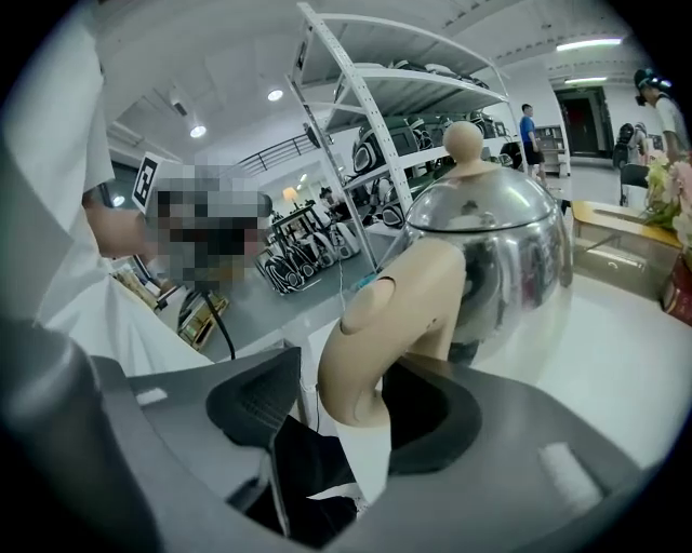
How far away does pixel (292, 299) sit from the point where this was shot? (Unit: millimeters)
That's 1614 mm.
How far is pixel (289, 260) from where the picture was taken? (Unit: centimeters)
175.7 cm or so.
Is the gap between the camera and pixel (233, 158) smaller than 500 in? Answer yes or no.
yes
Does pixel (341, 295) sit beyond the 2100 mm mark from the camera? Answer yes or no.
no
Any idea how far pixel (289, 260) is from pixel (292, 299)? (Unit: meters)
approx 0.437 m
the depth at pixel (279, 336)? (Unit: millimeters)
Its depth is about 1237 mm.
